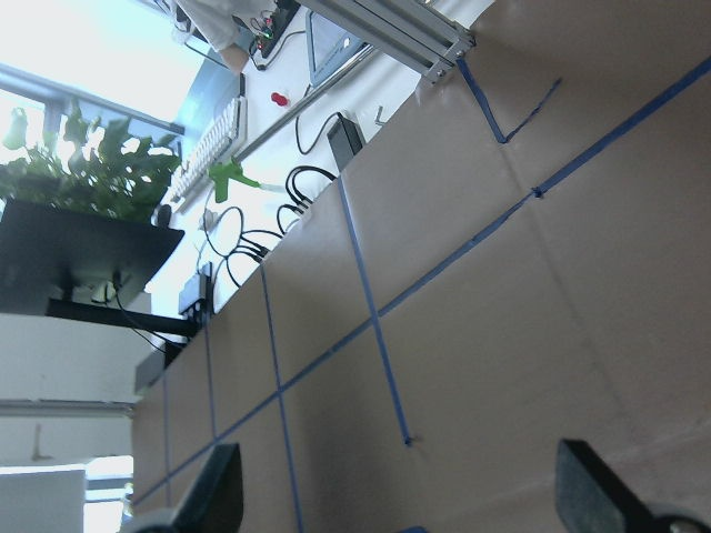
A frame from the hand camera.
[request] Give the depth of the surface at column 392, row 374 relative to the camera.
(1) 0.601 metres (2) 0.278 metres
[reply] (1) 0.601 metres
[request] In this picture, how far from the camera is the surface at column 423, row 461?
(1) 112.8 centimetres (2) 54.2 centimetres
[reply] (2) 54.2 centimetres
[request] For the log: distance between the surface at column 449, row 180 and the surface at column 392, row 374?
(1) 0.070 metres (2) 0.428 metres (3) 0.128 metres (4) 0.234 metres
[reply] (4) 0.234 metres
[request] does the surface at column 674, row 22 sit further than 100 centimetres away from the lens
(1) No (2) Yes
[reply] (1) No
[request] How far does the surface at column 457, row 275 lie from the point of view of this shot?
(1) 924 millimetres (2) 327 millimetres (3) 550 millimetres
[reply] (3) 550 millimetres
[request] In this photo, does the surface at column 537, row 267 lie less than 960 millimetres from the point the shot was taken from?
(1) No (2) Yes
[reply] (2) Yes
